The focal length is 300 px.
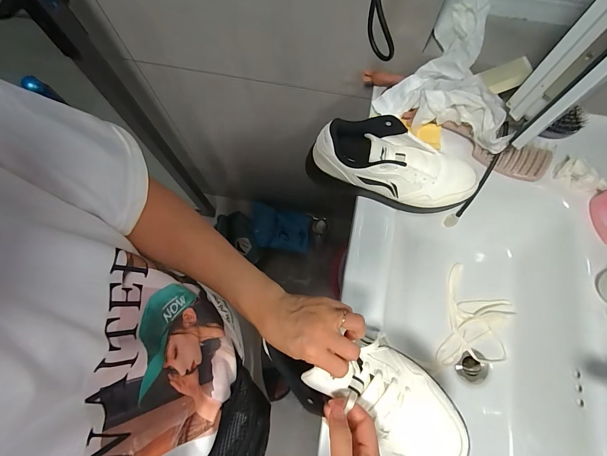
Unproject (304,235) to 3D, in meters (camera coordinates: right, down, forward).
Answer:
(0.003, 0.029, 1.228)

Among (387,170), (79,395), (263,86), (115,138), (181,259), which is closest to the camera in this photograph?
(79,395)

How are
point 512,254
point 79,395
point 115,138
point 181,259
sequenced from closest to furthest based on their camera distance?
point 79,395 < point 115,138 < point 181,259 < point 512,254

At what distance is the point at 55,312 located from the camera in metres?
0.187

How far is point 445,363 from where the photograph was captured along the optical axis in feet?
1.828

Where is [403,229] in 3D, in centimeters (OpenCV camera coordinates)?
(19.7, 0.2, 59.9)

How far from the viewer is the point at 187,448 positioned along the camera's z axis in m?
0.291

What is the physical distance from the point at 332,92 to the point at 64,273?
618 millimetres

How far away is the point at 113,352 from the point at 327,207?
1.113 meters

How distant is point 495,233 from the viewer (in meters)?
0.609

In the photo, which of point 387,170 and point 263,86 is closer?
point 387,170

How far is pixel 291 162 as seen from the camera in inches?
42.66

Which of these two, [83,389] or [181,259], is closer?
[83,389]

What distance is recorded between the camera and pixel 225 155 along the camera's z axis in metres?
1.103

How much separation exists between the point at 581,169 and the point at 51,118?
0.719 metres

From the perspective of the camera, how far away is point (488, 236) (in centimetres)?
61.2

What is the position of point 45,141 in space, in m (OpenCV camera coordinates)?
(-0.184, -0.061, 0.217)

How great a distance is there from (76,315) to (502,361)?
2.142 ft

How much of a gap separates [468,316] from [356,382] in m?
0.346

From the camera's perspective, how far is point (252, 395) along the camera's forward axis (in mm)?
358

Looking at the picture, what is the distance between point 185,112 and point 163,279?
76.6cm

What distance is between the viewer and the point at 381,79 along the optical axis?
1.915ft

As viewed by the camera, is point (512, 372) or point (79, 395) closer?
point (79, 395)
